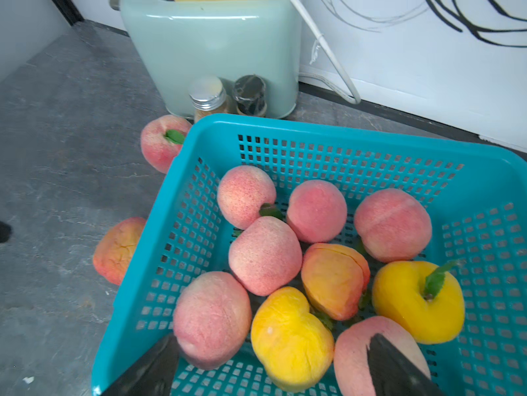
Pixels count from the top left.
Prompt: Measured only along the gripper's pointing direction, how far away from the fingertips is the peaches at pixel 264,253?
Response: 11.0 cm.

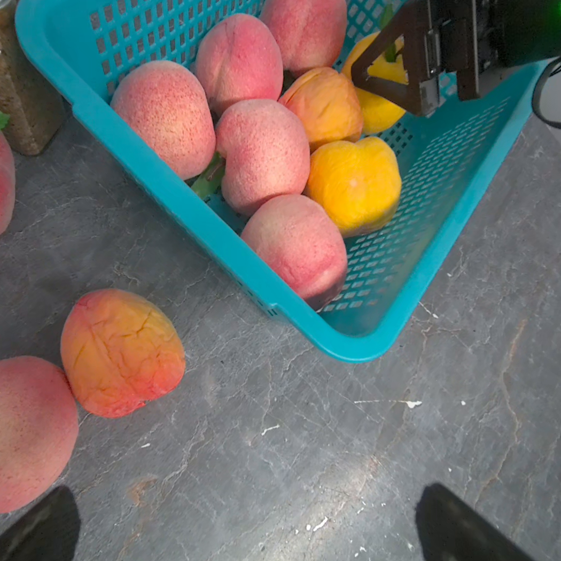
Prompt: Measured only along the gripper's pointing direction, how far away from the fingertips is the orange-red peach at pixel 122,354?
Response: 9.9 cm.

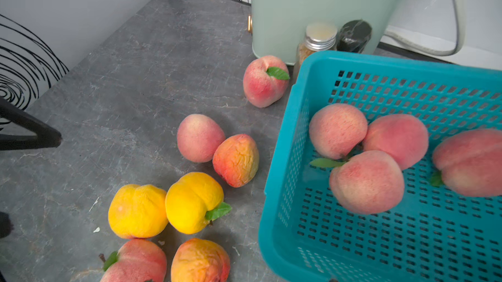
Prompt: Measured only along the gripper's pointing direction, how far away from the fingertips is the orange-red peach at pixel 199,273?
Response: 6.9 cm.

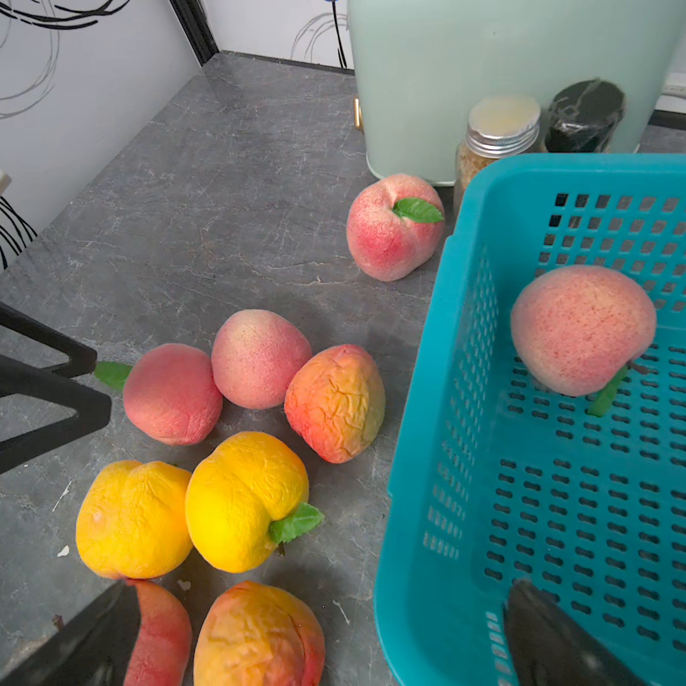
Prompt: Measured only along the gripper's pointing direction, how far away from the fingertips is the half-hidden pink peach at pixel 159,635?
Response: 6.3 cm.

